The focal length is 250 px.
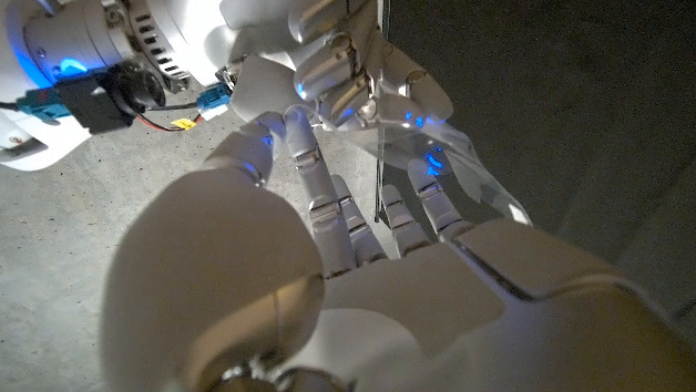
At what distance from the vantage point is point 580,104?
398 mm

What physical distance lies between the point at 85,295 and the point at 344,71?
1.162m

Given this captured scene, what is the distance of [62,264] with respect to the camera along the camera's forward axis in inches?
28.54

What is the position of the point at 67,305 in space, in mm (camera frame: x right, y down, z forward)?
(-923, 330, 780)

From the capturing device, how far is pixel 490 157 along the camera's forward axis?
1.814 feet

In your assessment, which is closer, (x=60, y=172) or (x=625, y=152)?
(x=625, y=152)

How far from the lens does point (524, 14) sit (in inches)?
17.21

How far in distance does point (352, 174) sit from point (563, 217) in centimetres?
74.3

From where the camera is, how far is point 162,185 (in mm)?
760

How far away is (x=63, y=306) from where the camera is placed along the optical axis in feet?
2.552

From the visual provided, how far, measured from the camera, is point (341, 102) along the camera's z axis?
0.117 m

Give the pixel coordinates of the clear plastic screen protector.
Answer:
(438, 153)

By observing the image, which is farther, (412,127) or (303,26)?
(412,127)

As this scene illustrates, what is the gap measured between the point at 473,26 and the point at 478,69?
0.078 m

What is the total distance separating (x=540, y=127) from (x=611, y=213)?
0.535 ft

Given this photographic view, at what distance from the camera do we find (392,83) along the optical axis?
14.5 cm

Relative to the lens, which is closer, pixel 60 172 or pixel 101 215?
pixel 60 172

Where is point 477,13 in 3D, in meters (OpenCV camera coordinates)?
(0.257, -0.335, 0.510)
